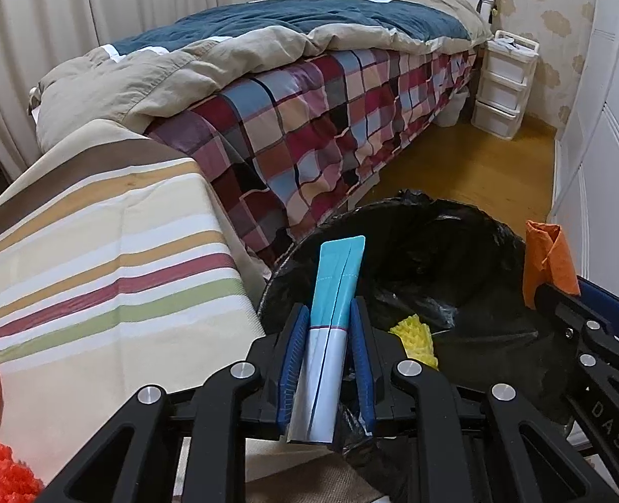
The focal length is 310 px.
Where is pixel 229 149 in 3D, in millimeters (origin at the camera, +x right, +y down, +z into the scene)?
(-116, -143, 414)

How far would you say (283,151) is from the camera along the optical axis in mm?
502

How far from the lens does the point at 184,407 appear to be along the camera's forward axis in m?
0.069

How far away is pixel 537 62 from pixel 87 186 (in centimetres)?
207.5

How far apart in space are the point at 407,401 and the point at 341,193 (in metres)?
0.666

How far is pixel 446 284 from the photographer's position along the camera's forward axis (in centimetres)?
32.3

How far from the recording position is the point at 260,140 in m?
0.454

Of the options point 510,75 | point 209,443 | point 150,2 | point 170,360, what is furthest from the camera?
point 150,2

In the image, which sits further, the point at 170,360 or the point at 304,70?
the point at 304,70

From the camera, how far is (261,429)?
6.5cm

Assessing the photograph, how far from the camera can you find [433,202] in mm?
278

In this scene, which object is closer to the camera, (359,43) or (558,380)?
(558,380)

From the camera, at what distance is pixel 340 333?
109 millimetres

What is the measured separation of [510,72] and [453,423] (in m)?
1.718

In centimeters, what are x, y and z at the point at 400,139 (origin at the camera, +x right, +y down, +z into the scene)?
(27.9, -34.2, 87.8)

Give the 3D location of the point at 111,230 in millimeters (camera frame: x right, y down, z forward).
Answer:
(-144, -13, 191)

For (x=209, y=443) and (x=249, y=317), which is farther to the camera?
(x=249, y=317)

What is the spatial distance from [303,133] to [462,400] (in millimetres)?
519

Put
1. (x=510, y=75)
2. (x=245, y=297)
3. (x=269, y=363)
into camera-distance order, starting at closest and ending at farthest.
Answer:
1. (x=269, y=363)
2. (x=245, y=297)
3. (x=510, y=75)

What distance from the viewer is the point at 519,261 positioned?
0.817 ft

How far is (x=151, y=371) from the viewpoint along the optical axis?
126mm

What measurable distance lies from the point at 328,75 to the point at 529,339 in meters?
0.533

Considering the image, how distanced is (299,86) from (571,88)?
1813 mm
